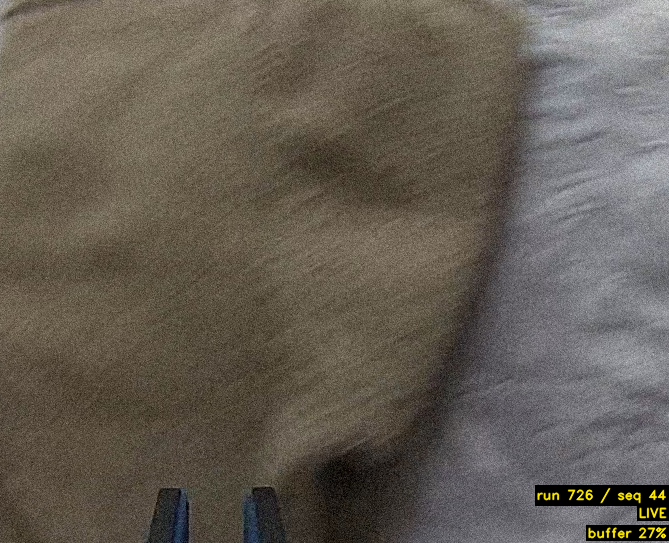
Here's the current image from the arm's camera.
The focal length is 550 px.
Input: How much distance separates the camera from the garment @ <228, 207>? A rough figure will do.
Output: 163 mm
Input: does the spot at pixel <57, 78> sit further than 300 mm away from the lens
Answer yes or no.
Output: no
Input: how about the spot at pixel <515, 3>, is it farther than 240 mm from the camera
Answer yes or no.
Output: no
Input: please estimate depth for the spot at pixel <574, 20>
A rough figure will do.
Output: 168 mm
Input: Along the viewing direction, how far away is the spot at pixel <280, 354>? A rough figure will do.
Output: 150 mm
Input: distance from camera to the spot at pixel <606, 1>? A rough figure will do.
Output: 166 mm
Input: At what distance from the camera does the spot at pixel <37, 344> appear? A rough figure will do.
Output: 168 mm
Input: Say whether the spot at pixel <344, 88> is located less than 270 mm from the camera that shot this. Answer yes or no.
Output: yes
